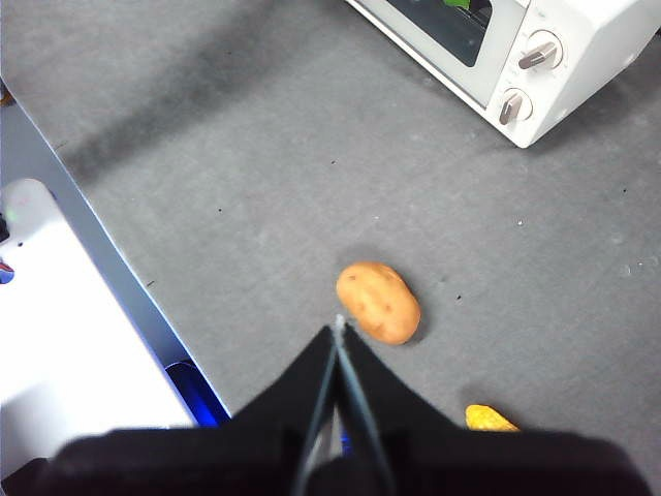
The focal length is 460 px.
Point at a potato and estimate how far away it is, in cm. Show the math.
Location: (373, 291)
Opposite edges: (352, 264), (408, 338)
Apparent size = √((408 - 352)² + (338 - 264)²) = 93 px
Physical size ≈ 8.9 cm
Distance from the camera = focal length × physical size / apparent size = 460 × 8.9 / 93 = 44.0 cm
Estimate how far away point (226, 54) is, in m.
0.616
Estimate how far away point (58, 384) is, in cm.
45.3
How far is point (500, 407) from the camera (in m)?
0.451
